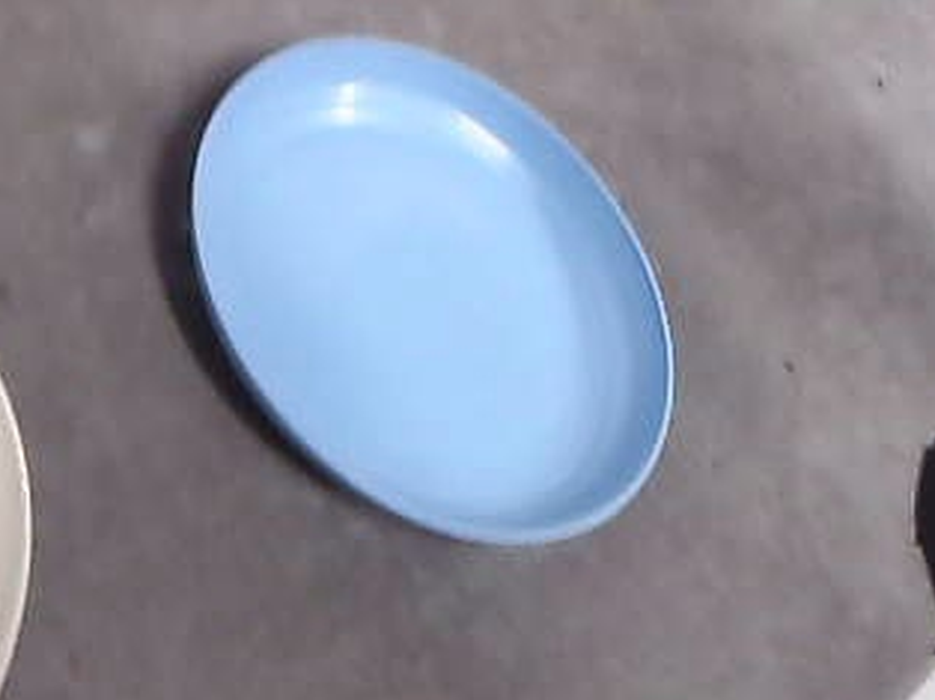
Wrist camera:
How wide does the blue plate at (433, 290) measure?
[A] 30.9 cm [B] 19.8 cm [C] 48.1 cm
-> B
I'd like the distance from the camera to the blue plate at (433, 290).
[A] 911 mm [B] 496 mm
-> B
